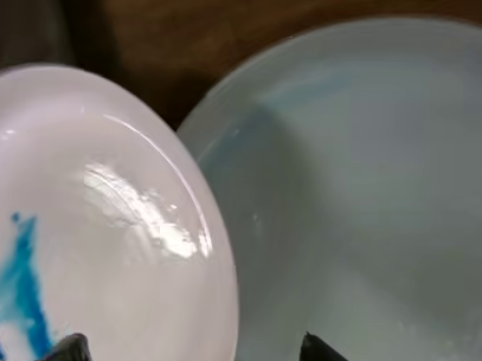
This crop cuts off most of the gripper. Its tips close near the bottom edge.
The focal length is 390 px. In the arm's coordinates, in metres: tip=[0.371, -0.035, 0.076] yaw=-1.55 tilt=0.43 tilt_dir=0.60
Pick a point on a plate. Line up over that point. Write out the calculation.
Plate: pixel (72, 243)
Going straight down, the gripper lands at: (238, 277)
Error right in the picture ~ -0.080 m
Error up in the picture ~ 0.013 m
Picture right, in the arm's axes = (cos(yaw), sin(yaw)) = (cos(-1.55), sin(-1.55)) = (0.021, -1.000)
Picture up, in the arm's axes = (-sin(yaw), cos(yaw)) = (1.000, 0.021)
Move = error right * picture right + error up * picture up = -0.080 * (0.021, -1.000) + 0.013 * (1.000, 0.021) = (0.011, 0.080) m
Target = tip + move = (0.371, -0.035) + (0.011, 0.080) = (0.382, 0.045) m
Length of the move = sqrt(0.011**2 + 0.080**2) = 0.081 m
Already lined up (within 0.02 m)? 0.081 >= 0.02, so no
